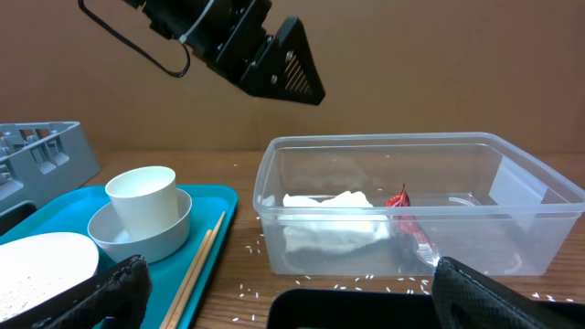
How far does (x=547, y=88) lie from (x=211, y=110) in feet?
2.062

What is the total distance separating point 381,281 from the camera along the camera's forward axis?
315 mm

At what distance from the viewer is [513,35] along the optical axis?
19.27 inches

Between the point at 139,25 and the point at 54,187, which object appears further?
the point at 139,25

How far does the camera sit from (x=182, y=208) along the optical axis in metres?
0.389

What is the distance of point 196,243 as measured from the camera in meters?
0.381

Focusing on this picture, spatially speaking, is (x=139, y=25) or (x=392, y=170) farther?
(x=139, y=25)

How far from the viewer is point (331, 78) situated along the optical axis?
559mm

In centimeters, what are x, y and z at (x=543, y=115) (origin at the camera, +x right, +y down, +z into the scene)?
(46.6, -8.8, 53.9)

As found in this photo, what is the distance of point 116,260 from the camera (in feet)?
1.117

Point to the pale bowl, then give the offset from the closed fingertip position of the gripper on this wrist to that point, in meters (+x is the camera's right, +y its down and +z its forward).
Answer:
(151, 239), offset (-0.153, 0.050, 0.232)

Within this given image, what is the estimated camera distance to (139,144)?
68.8cm

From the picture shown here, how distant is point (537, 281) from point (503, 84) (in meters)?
0.365

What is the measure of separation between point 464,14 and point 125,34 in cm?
61.5

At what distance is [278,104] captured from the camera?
597mm

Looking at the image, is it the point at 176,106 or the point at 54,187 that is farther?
the point at 176,106

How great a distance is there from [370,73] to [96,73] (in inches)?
22.14

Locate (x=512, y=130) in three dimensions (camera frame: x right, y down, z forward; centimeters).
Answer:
(42.3, -6.3, 55.9)
